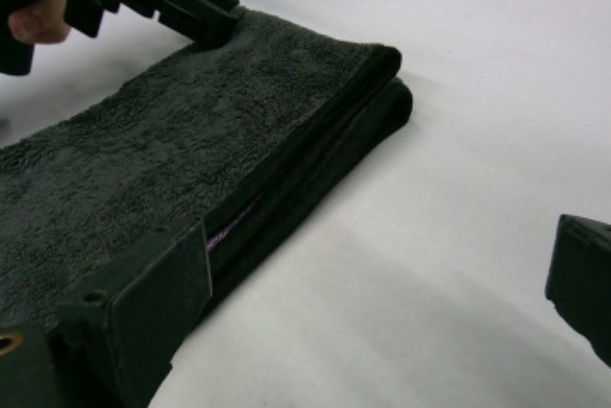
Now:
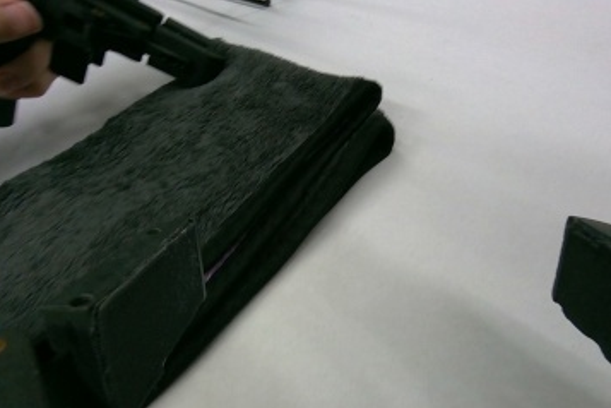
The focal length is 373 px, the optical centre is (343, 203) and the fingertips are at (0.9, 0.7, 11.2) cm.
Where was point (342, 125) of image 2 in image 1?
[360, 91]
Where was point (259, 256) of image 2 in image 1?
[274, 216]
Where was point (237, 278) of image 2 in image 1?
[252, 237]
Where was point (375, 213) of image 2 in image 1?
[391, 180]
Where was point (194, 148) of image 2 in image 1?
[210, 111]
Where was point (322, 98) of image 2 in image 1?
[341, 65]
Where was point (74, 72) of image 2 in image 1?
[86, 25]
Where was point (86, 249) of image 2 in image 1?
[104, 205]
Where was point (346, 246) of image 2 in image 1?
[361, 211]
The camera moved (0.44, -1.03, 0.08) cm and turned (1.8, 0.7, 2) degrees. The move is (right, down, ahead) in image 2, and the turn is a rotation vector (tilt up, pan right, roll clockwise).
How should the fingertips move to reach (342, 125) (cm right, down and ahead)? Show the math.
In image 1: (360, 91)
Lens distortion: small
Without the rotation = (360, 91) rotated by (-1.8, -0.7, -2) degrees = (352, 103)
Disparity in y = 103 - 125 = -22 px
Pixels from centre = 103 - 203 = -100 px
Depth = (focal length × move down - pixels from centre × move ahead) / disparity = (373 × (-1.03) - (-100) × 0.08) / (-22) = (-384.19 - (-8)) / (-22) = -376.19 / (-22) = 17.1 cm
Right of the camera = (x - centre x) × depth / focal length = (342 - 343) × 17.1 / 373 = 0.0 cm
Down from the camera = (y - centre y) × depth / focal length = (125 - 203) × 17.1 / 373 = -3.6 cm
Offset = (right, down, depth) - fingertips = (0.0, -3.6, 17.1) - (0.9, 0.7, 11.2) = (-0.9, -4.3, 5.9) cm
Would the fingertips close on that exact spot? no
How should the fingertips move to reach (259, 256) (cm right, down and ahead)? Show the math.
In image 1: (274, 216)
Lens distortion: small
Without the rotation = (274, 216) rotated by (-1.8, -0.7, -2) degrees = (270, 230)
Disparity in y = 230 - 256 = -26 px
Pixels from centre = 230 - 203 = 27 px
Depth = (focal length × move down - pixels from centre × move ahead) / disparity = (373 × (-1.03) - 27 × 0.08) / (-26) = (-384.19 - 2.16) / (-26) = -386.35 / (-26) = 14.9 cm
Right of the camera = (x - centre x) × depth / focal length = (259 - 343) × 14.9 / 373 = -3.4 cm
Down from the camera = (y - centre y) × depth / focal length = (256 - 203) × 14.9 / 373 = 2.1 cm
Offset = (right, down, depth) - fingertips = (-3.4, 2.1, 14.9) - (0.9, 0.7, 11.2) = (-4.3, 1.4, 3.7) cm
Would the fingertips close on that exact spot? no
